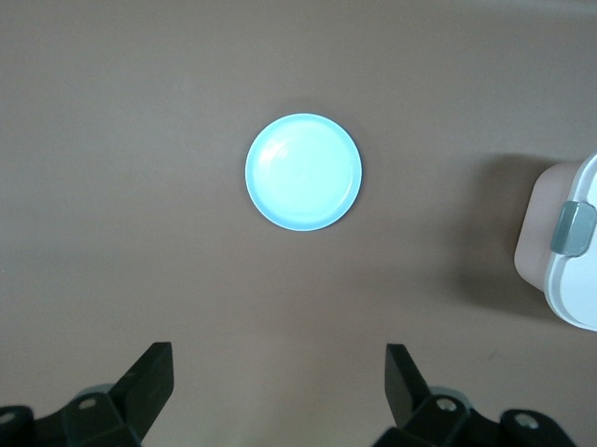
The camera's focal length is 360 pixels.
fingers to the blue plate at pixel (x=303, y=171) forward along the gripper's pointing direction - 43 cm
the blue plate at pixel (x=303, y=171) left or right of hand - right
